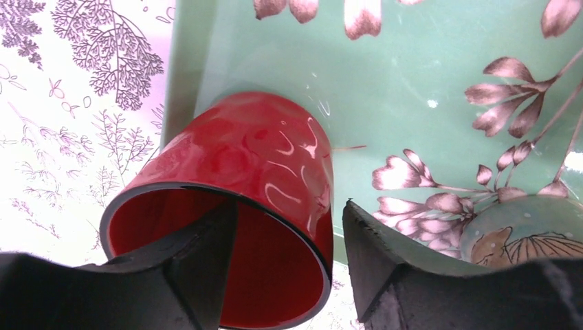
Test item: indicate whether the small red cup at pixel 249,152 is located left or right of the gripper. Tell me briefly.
To grasp the small red cup at pixel 249,152, the jaws have to slide left.

